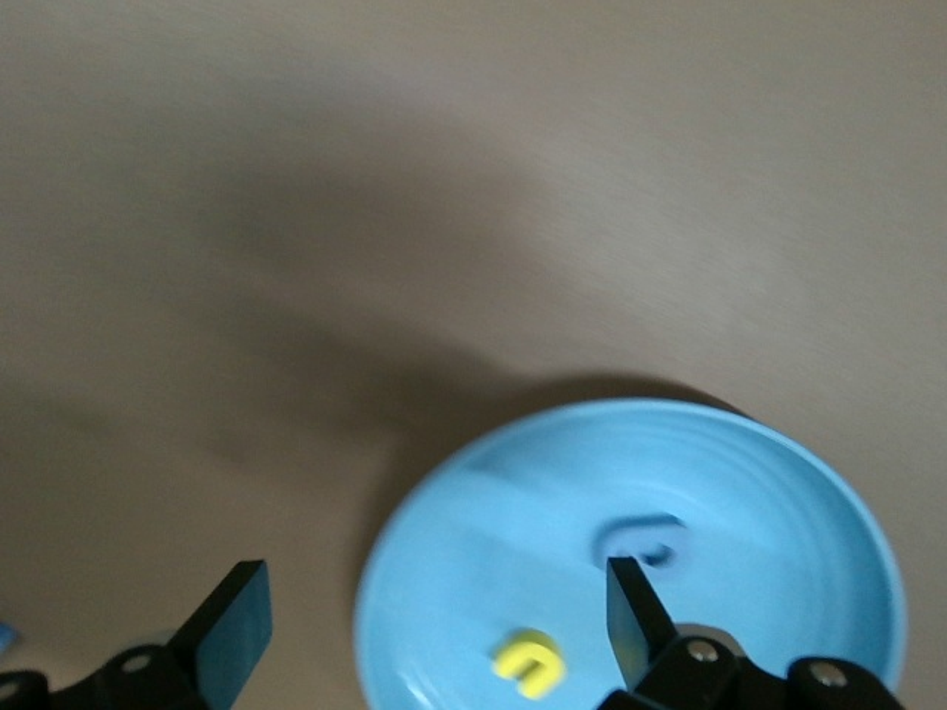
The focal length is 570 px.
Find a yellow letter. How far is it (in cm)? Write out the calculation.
Pixel: (531, 661)
Opposite edges: (507, 642), (556, 684)
Size in pixels = sqrt((556 - 507)**2 + (684 - 642)**2) = 65 px
Physical size ~ 2.6 cm
Distance = focal length * physical size / size in pixels = 570 * 2.6 / 65 = 22.8 cm
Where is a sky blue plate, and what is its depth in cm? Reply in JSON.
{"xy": [740, 488], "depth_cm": 20.8}
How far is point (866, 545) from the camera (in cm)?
19.8
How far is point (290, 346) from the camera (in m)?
0.211
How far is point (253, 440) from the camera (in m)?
0.220
